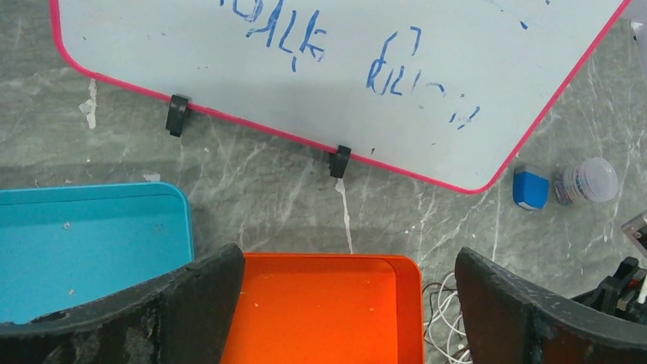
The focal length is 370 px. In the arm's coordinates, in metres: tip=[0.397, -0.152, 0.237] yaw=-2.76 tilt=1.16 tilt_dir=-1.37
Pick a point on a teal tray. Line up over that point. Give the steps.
Teal tray: at (94, 238)
Going straight down, the gripper lands at: (266, 277)
Offset right in the image ≈ -0.142 m
Offset up in the image ≈ 0.027 m
Image right, in the arm's axes = (cos(yaw), sin(yaw)) = (cos(-2.76), sin(-2.76)) = (-0.928, -0.372)
Image up, in the arm's axes = (-sin(yaw), cos(yaw)) = (0.372, -0.928)
Move = offset right · image right + offset up · image up = -0.142 · (-0.928, -0.372) + 0.027 · (0.372, -0.928) = (0.142, 0.028) m
Target = tip + move = (0.397, -0.152) + (0.142, 0.028) = (0.539, -0.124) m
Length of the move = √(0.142² + 0.028²) = 0.145 m
Lined up before moving (within 0.02 m)? 0.145 ≥ 0.02, so no
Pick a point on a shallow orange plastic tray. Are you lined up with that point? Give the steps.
Shallow orange plastic tray: at (324, 354)
Going straight down, the gripper lands at: (266, 277)
Offset right in the image ≈ 0.062 m
Offset up in the image ≈ -0.072 m
Image right, in the arm's axes = (cos(yaw), sin(yaw)) = (cos(-2.76), sin(-2.76)) = (-0.928, -0.372)
Image up, in the arm's axes = (-sin(yaw), cos(yaw)) = (0.372, -0.928)
Move = offset right · image right + offset up · image up = 0.062 · (-0.928, -0.372) + (-0.072) · (0.372, -0.928) = (-0.084, 0.044) m
Target = tip + move = (0.397, -0.152) + (-0.084, 0.044) = (0.313, -0.108) m
Length of the move = √((-0.084)² + 0.044²) = 0.095 m
Lined up (within 0.02 m)? 0.095 ≥ 0.02, so no
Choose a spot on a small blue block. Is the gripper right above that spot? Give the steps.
Small blue block: at (531, 186)
Going straight down, the gripper lands at: (266, 277)
Offset right in the image ≈ 0.322 m
Offset up in the image ≈ 0.124 m
Image right, in the arm's axes = (cos(yaw), sin(yaw)) = (cos(-2.76), sin(-2.76)) = (-0.928, -0.372)
Image up, in the arm's axes = (-sin(yaw), cos(yaw)) = (0.372, -0.928)
Move = offset right · image right + offset up · image up = 0.322 · (-0.928, -0.372) + 0.124 · (0.372, -0.928) = (-0.253, -0.235) m
Target = tip + move = (0.397, -0.152) + (-0.253, -0.235) = (0.144, -0.387) m
Length of the move = √((-0.253)² + (-0.235)²) = 0.345 m
Lined up (within 0.02 m)? 0.345 ≥ 0.02, so no
